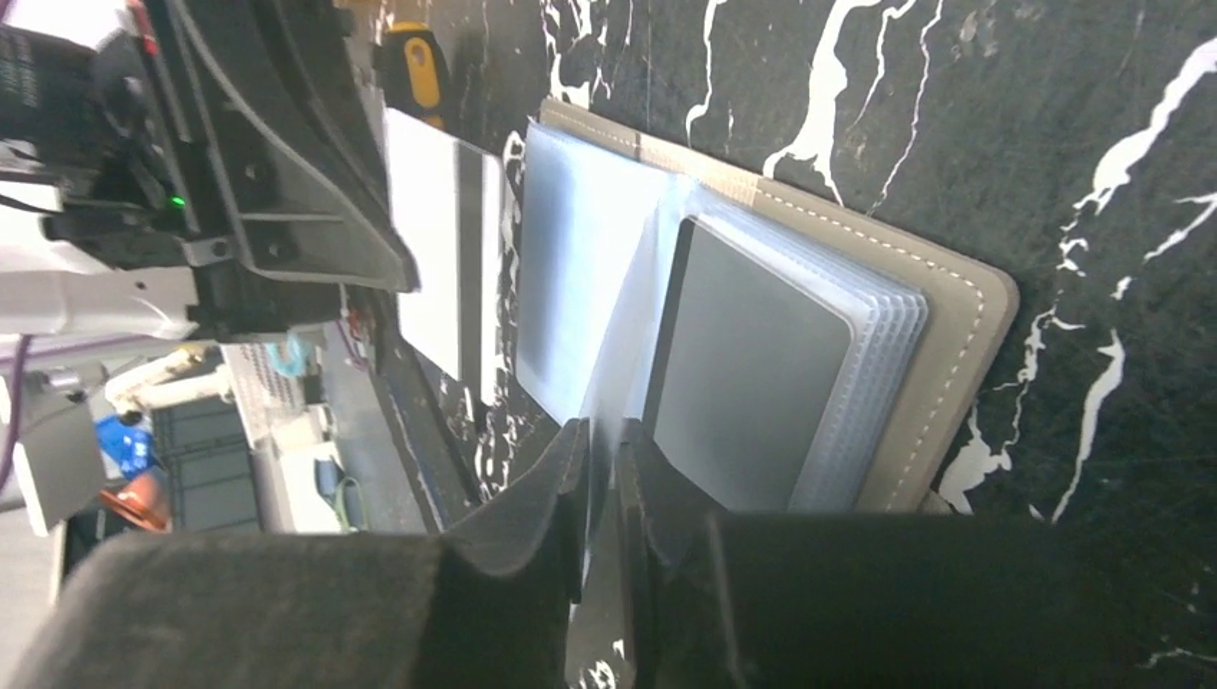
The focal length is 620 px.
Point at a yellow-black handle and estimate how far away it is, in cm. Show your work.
Pixel: (412, 65)
Endpoints: (379, 79), (447, 72)
Apparent size = √((447 - 379)² + (79 - 72)²) = 68 px
Real size ≈ 3.2 cm
Distance = focal length × real size / apparent size = 620 × 3.2 / 68 = 29.2 cm
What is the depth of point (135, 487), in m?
2.48
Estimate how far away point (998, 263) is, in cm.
9.7
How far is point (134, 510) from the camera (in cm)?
244.5
